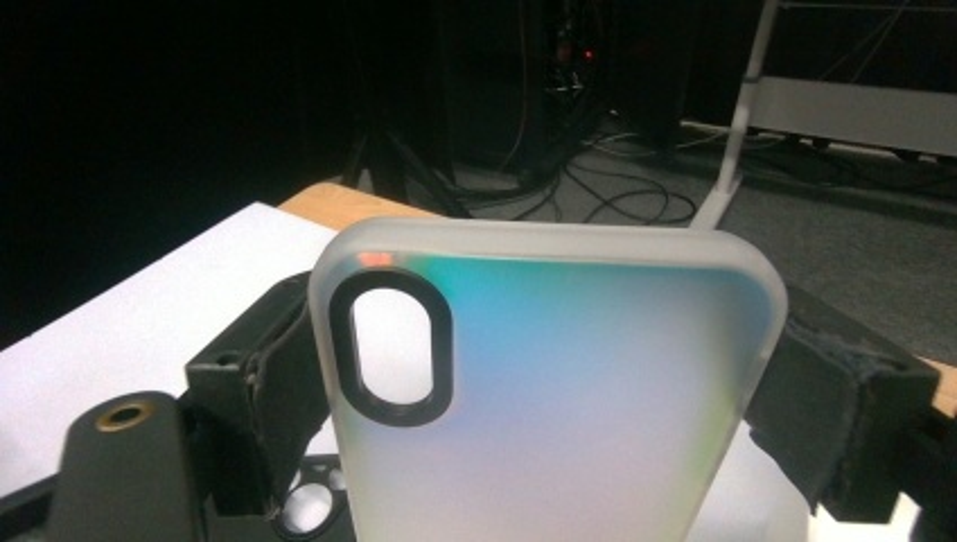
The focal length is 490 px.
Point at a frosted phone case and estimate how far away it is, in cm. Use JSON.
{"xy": [606, 324], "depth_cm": 6.9}
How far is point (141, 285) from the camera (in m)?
0.473
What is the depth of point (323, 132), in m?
1.463
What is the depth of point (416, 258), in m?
0.065
